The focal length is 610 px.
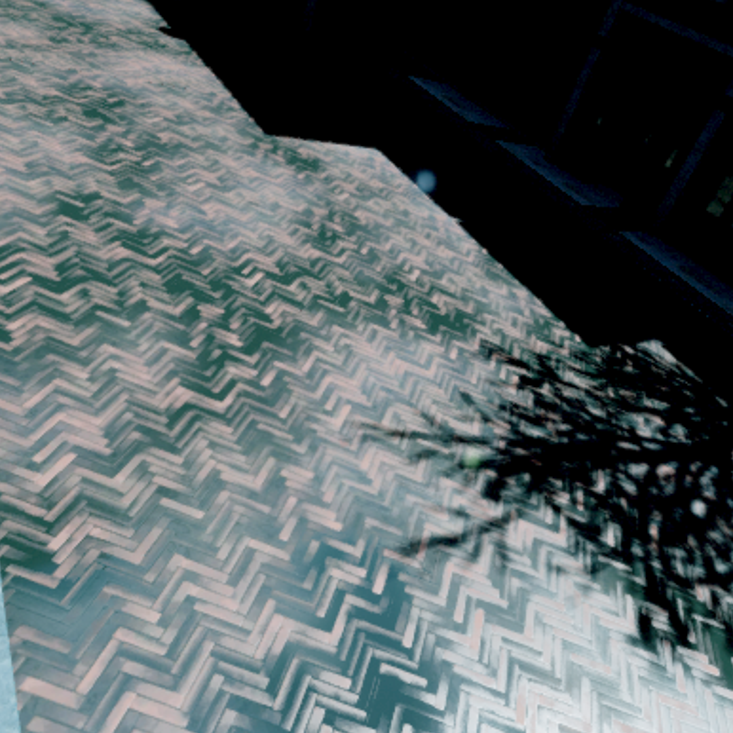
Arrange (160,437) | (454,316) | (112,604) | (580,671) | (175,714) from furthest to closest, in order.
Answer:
(454,316)
(160,437)
(580,671)
(112,604)
(175,714)

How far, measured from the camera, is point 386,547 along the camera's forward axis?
17.3ft

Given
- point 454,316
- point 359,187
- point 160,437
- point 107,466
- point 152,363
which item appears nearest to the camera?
point 107,466

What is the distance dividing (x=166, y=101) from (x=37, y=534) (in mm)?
9591

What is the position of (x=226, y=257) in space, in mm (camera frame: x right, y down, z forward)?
(-1748, -1441, 8205)

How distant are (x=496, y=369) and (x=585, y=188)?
977cm

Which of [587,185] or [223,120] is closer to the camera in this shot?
[223,120]

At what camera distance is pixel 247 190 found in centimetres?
989

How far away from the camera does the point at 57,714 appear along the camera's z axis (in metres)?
3.89

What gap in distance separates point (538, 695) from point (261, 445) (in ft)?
10.3

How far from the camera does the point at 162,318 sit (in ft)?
22.7

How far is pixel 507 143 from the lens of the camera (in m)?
16.6

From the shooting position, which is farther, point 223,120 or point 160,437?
point 223,120

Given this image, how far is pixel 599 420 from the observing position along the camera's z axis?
751 cm

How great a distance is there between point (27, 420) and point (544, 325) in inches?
263

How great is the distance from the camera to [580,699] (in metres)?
4.60

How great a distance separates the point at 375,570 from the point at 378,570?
0.03 meters

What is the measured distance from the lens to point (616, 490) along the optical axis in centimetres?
655

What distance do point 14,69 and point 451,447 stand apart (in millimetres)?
10125

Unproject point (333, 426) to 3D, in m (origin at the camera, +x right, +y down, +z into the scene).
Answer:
(-0.29, 0.59, 6.25)

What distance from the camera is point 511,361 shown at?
8.04m

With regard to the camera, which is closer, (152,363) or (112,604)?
(112,604)

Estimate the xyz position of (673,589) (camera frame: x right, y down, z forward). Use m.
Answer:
(3.00, 2.17, 5.64)
